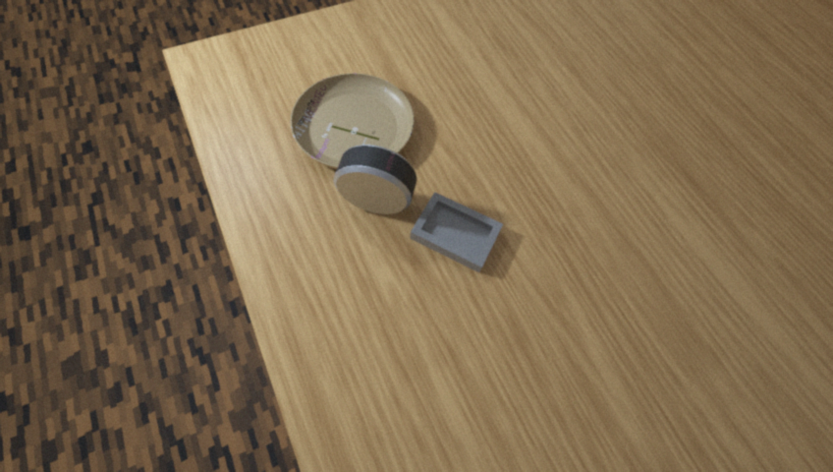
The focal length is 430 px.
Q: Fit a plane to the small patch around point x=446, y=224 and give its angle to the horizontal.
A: 0°
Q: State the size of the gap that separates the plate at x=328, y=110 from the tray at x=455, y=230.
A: 7 cm
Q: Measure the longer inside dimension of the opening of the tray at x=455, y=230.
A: 7 cm
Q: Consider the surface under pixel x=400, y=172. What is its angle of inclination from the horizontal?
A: 41°
